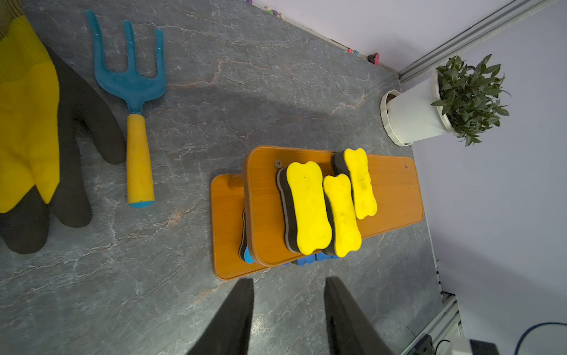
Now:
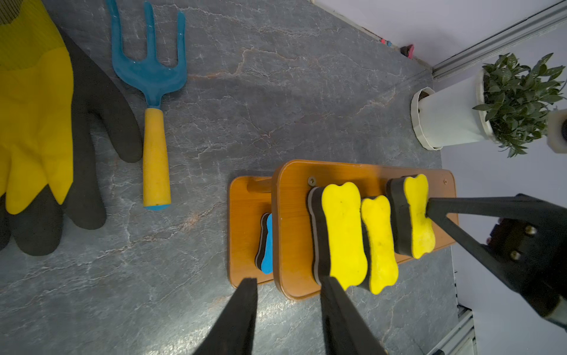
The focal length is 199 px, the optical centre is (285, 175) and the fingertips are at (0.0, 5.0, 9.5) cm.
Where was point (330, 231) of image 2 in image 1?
[296, 201]
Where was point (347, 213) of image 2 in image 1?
[310, 187]
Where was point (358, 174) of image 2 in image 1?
[321, 159]
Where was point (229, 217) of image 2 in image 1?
[212, 213]
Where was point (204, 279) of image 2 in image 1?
[190, 272]
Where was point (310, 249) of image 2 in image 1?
[281, 221]
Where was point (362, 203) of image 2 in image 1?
[324, 179]
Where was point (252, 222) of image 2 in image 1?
[234, 216]
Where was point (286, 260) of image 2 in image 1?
[258, 231]
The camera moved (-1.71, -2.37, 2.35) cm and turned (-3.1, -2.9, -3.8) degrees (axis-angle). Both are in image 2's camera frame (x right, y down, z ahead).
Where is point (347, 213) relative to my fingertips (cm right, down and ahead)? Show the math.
Match in image 1: (310, 187)
Lens distortion: small
Corrected for the turn = (310, 187) rotated by (3.1, 2.9, 3.8) degrees = (320, 178)
Disparity in y = 178 − 213 = -35 px
Pixels from centre = 178 − 175 = 3 px
Depth = (focal length × move down − pixels from centre × move ahead) ÷ disparity = (199 × (-2.37) − 3 × 2.35) ÷ (-35) = (-471.63 − 7.05) ÷ (-35) = -478.68 ÷ (-35) = 13.7 cm
Right of the camera = (x − centre x) × depth ÷ focal length = (347 − 285) × 13.7 ÷ 199 = 4.3 cm
Down from the camera = (y − centre y) × depth ÷ focal length = (213 − 175) × 13.7 ÷ 199 = 2.6 cm
Offset = (right, down, depth) − fingertips = (4.3, 2.6, 13.7) − (0.0, 5.0, 9.5) = (4.3, -2.4, 4.2) cm
Is that point where the fingertips would close? no
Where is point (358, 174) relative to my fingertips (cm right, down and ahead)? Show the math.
Match in image 1: (321, 159)
Lens distortion: small
Corrected for the turn = (321, 159) rotated by (3.1, 2.9, 3.8) degrees = (333, 151)
Disparity in x = 333 − 358 = -25 px
Pixels from centre = 333 − 285 = 48 px
Depth = (focal length × move right − pixels from centre × move ahead) ÷ disparity = (199 × (-1.71) − 48 × 2.35) ÷ (-25) = (-340.29 − 112.8) ÷ (-25) = -453.09 ÷ (-25) = 18.1 cm
Right of the camera = (x − centre x) × depth ÷ focal length = (358 − 285) × 18.1 ÷ 199 = 6.6 cm
Down from the camera = (y − centre y) × depth ÷ focal length = (174 − 175) × 18.1 ÷ 199 = -0.1 cm
Offset = (right, down, depth) − fingertips = (6.6, -0.1, 18.1) − (0.0, 5.0, 9.5) = (6.6, -5.1, 8.6) cm
Is that point where the fingertips would close? no
